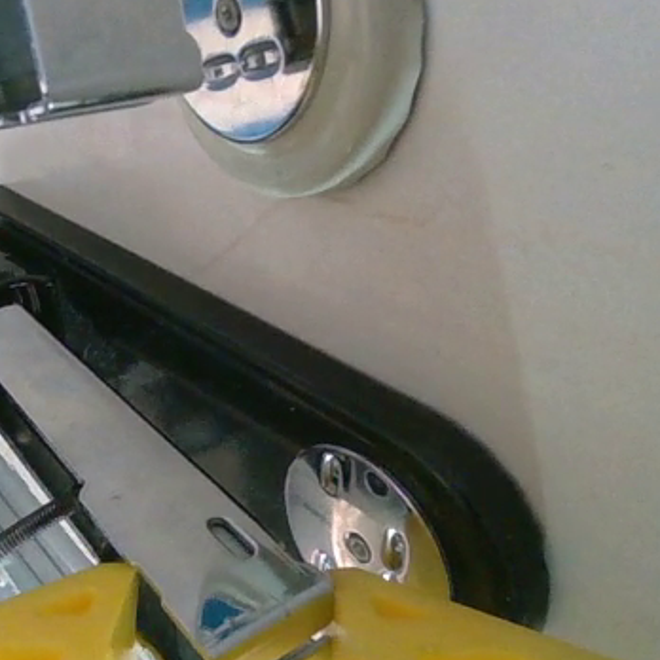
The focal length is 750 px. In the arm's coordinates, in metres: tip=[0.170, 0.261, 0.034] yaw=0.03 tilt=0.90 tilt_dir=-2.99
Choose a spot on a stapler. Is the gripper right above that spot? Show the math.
Stapler: pixel (247, 370)
Going straight down, the gripper lands at: (309, 553)
Error right in the picture: about -0.014 m
Error up in the picture: about 0.021 m
Picture right, in the arm's axes = (cos(yaw), sin(yaw)) = (cos(0.03), sin(0.03)) = (1.000, 0.030)
Picture up, in the arm's axes = (-sin(yaw), cos(yaw)) = (-0.030, 1.000)
Move = error right * picture right + error up * picture up = -0.014 * (1.000, 0.030) + 0.021 * (-0.030, 1.000) = (-0.015, 0.021) m
New position = tip + move = (0.170, 0.261) + (-0.015, 0.021) = (0.155, 0.282) m
Distance to move = sqrt((-0.015)^2 + 0.021^2) = 0.026 m
Lined up (within 0.02 m)? 0.026 >= 0.02, so no
